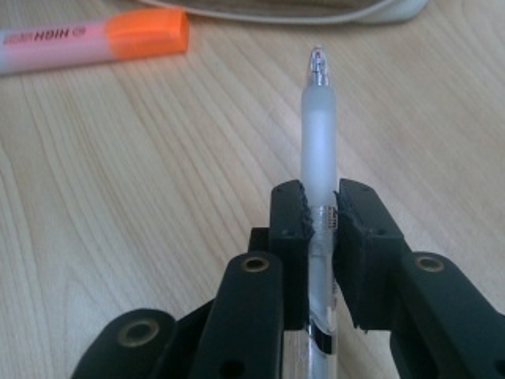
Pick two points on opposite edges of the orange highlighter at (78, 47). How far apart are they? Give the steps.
True span ≈ 2.1 cm
Endpoints: (76, 23), (81, 64)
Span in the image = √((81 − 76)² + (64 − 23)²) = 41 px
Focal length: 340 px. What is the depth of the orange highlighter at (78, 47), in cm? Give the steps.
Distance = focal length × true span ÷ span in the image = 340 × 2.1 ÷ 41 = 17.4 cm
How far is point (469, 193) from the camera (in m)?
0.140
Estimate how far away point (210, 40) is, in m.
0.190
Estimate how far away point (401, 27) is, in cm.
17.8
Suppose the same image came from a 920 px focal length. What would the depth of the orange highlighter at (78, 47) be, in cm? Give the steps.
Distance = focal length × true span ÷ span in the image = 920 × 2.1 ÷ 41 = 47.1 cm
